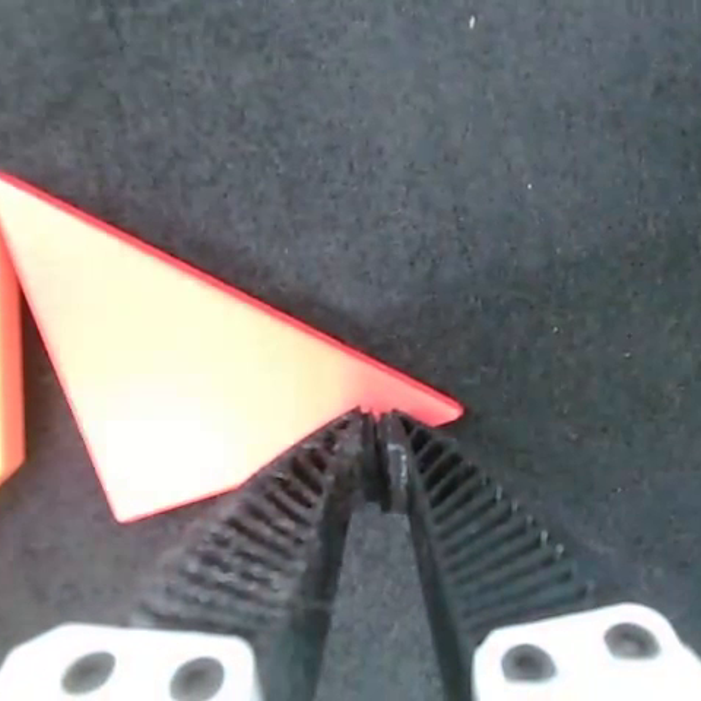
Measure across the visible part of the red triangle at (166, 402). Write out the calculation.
Real span: about 4.9 cm
Edges: (112, 509), (226, 286)
Span in pixels = sqrt((226 - 112)^2 + (509 - 286)^2) = 250 px
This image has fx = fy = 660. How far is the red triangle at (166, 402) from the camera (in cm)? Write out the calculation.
Depth = focal length * real span / span in pixels = 660 * 4.9 / 250 = 12.9 cm
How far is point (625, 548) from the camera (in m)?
0.14
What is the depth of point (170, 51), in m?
0.12
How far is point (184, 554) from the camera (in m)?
0.09
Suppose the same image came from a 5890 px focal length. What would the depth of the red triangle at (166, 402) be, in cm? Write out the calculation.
Depth = focal length * real span / span in pixels = 5890 * 4.9 / 250 = 115.4 cm
